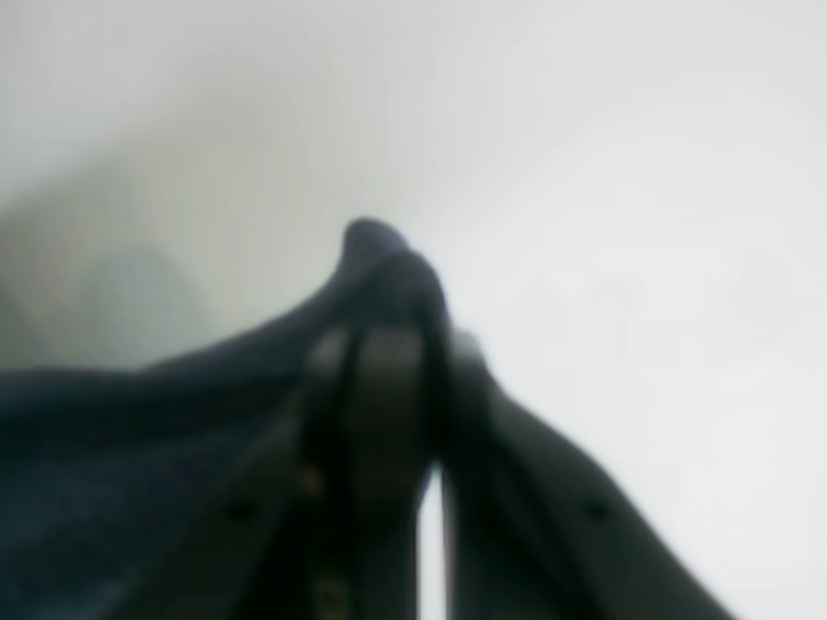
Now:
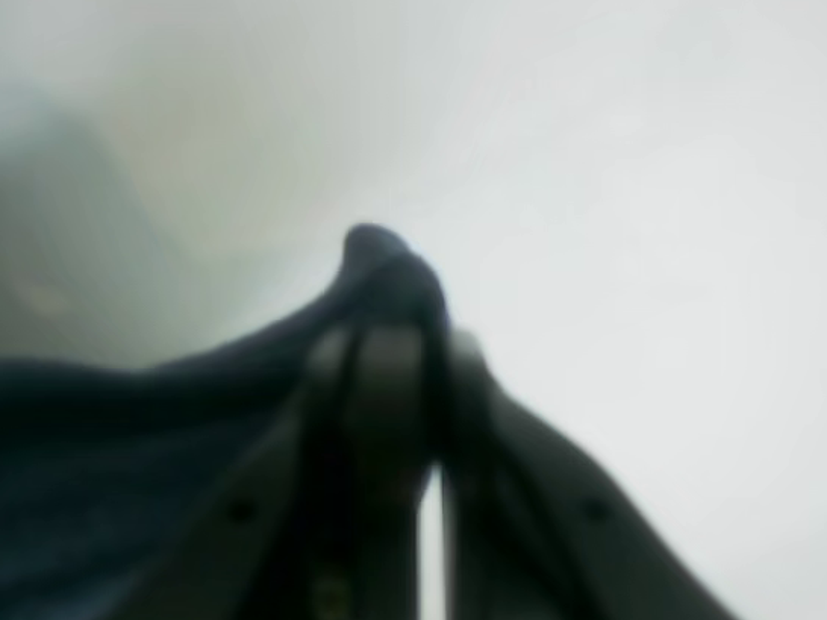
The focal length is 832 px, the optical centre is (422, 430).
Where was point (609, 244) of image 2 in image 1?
[667, 448]
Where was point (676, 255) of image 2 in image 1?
[729, 465]
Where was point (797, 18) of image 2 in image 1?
out of view
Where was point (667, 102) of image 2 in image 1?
[731, 333]
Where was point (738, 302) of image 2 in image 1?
[785, 514]
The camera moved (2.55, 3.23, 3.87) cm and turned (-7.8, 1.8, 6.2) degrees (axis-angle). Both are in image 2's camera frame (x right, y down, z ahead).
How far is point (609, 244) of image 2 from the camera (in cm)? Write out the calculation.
Same point in image 1: (667, 448)
Lens distortion: small
With the camera's turn undone = (667, 448) rotated by (7.8, -1.8, -6.2) degrees = (635, 310)
Disparity in y = 310 − 244 = 66 px
Pixels from centre = 310 − 430 = -120 px
Depth = (focal length × move down − pixels from centre × move ahead) ÷ disparity = (832 × 3.23 − (-120) × 3.87) ÷ 66 = (2687.36 − (-464.4)) ÷ 66 = 3151.76 ÷ 66 = 47.8 cm
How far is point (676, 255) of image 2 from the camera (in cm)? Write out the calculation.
Same point in image 1: (729, 465)
Lens distortion: small
With the camera's turn undone = (729, 465) rotated by (7.8, -1.8, -6.2) degrees = (697, 320)
Disparity in y = 320 − 255 = 65 px
Pixels from centre = 320 − 430 = -110 px
Depth = (focal length × move down − pixels from centre × move ahead) ÷ disparity = (832 × 3.23 − (-110) × 3.87) ÷ 65 = (2687.36 − (-425.7)) ÷ 65 = 3113.06 ÷ 65 = 47.9 cm
